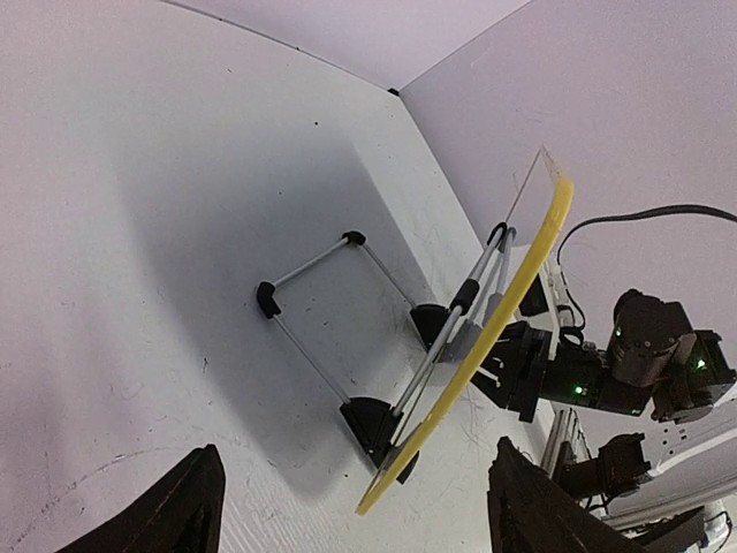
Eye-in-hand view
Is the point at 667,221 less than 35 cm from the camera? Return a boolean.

False

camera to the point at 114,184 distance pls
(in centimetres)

It's about 21.0 cm away.

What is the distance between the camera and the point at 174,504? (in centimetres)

Around 6.5 cm.

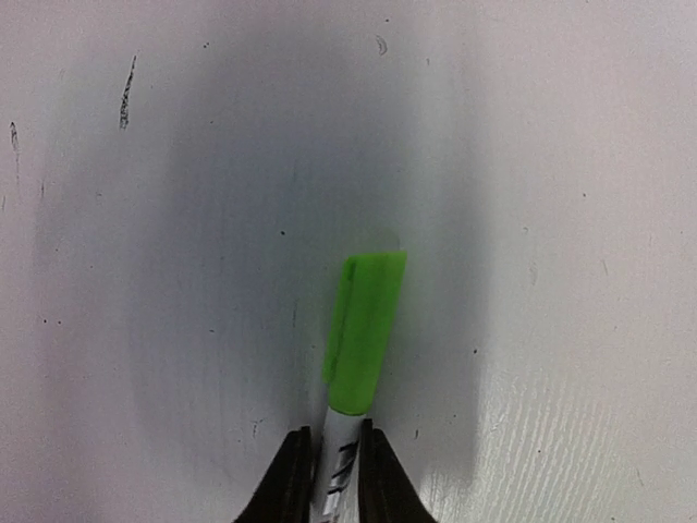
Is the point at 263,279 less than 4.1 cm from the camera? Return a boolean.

False

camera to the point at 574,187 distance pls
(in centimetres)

It's about 9.1 cm away.

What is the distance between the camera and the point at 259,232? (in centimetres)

Around 9.8 cm.

